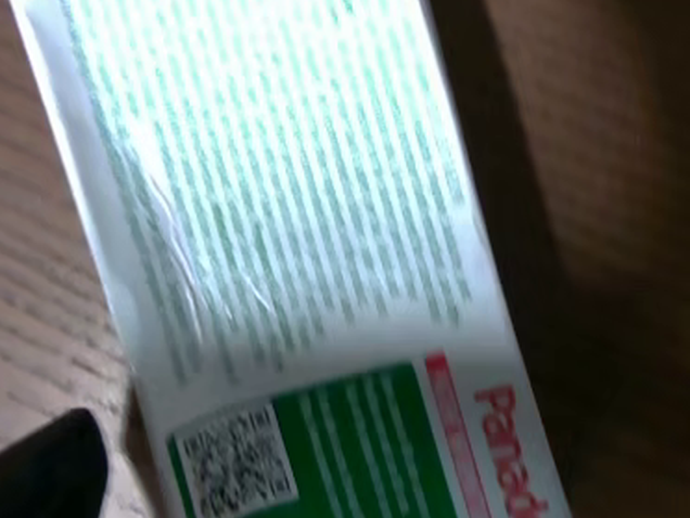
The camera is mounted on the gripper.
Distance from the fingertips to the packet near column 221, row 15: 68 millimetres.
